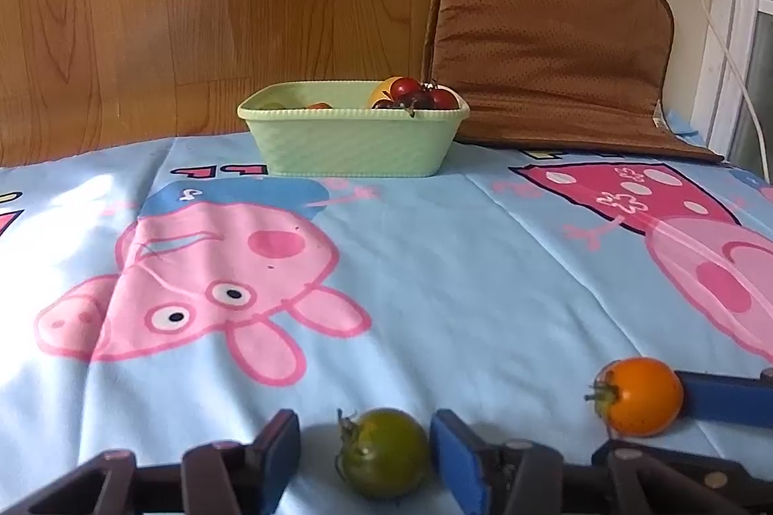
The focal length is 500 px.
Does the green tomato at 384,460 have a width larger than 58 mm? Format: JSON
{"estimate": false}
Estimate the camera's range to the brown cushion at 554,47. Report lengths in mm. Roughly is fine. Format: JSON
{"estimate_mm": 527}
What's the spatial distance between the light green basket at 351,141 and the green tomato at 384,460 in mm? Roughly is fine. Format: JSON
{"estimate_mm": 255}
